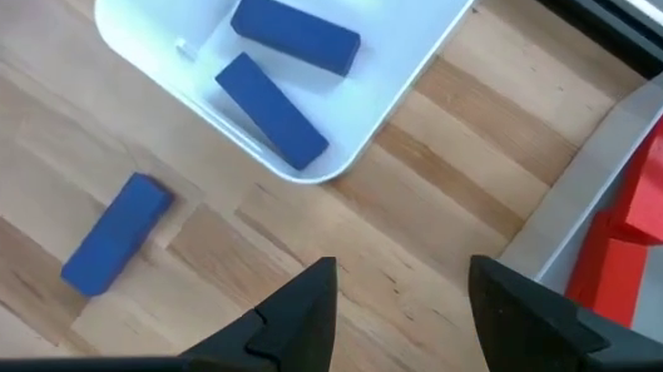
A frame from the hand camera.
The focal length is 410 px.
Is the gripper to the left of the red block at (x=661, y=163) in the image?
=> yes
How far back from the lens is the red block at (x=661, y=163)?
=> 23.7cm
